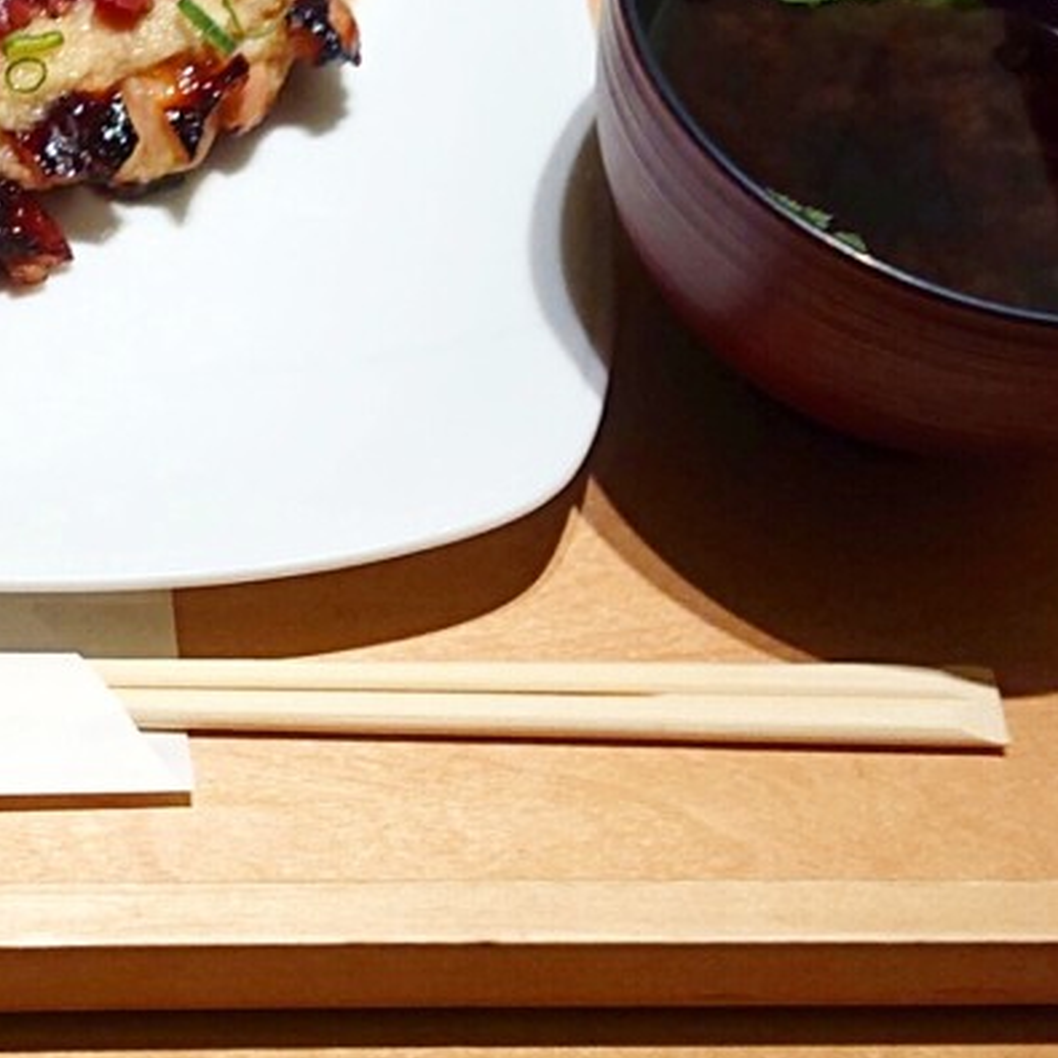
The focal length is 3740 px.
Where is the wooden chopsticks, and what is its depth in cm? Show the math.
Pixel: (569, 703)
Endpoints: (92, 668), (997, 711)
Size in pixels = sqrt((997 - 92)^2 + (711 - 668)^2) = 906 px
Physical size ≈ 13.6 cm
Depth = focal length * physical size / size in pixels = 3740 * 13.6 / 906 = 56.1 cm
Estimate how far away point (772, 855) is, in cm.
55.1
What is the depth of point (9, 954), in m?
0.529
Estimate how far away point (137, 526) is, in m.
0.564
